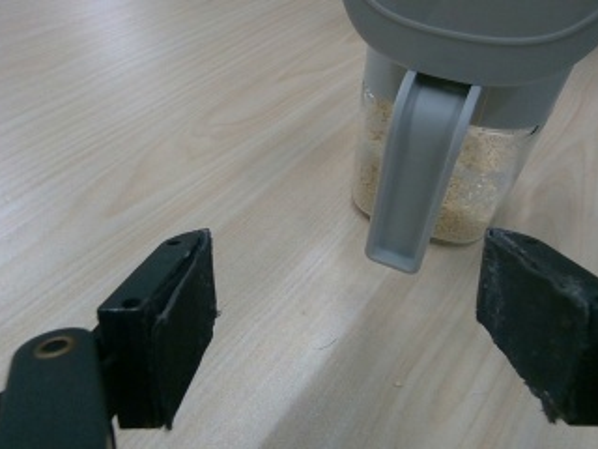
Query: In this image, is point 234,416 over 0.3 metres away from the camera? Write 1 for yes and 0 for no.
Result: 0
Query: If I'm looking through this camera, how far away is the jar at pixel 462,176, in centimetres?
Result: 15.8 centimetres
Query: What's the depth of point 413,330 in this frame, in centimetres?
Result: 16.3 centimetres
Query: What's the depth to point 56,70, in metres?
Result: 0.312 metres
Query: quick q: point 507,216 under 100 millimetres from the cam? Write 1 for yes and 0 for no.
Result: 0
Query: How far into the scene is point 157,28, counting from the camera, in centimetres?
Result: 36.0 centimetres
